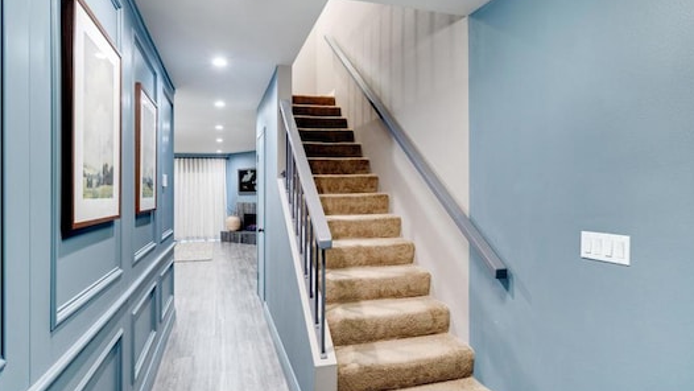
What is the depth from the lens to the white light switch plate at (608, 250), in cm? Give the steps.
Opposite edges: (579, 244), (630, 250)
True span parallel to the image plane ≈ 20.7 cm
Apparent span = √((630 − 579)² + (250 − 244)²) = 51 px
Focal length ≈ 370 px
Depth = focal length × true span / apparent span = 370 × 20.7 / 51 = 150.2 cm
